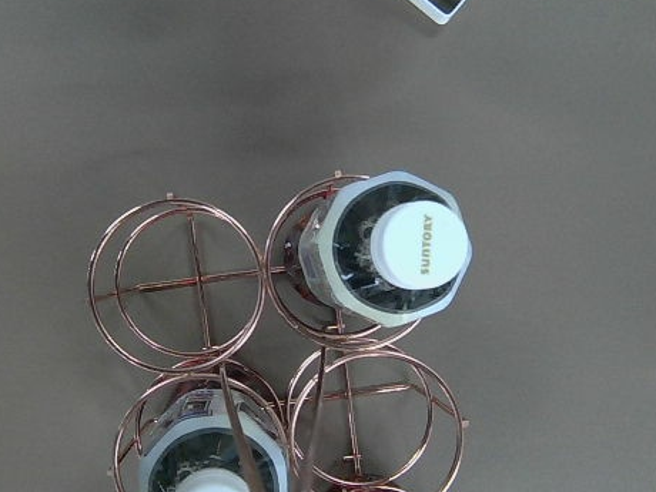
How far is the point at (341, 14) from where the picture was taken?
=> 44.2 cm
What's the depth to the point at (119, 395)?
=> 42.1 cm
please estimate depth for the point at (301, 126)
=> 43.8 cm
